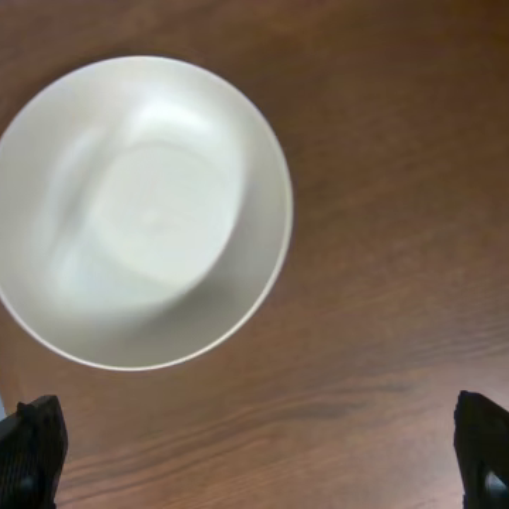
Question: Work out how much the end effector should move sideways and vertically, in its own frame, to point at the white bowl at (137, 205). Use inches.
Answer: 3.3 inches to the left / 1.5 inches down

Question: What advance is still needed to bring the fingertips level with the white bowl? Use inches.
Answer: around 10.0 inches

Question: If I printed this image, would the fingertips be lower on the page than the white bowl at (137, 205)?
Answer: yes

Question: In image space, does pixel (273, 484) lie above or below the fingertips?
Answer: below

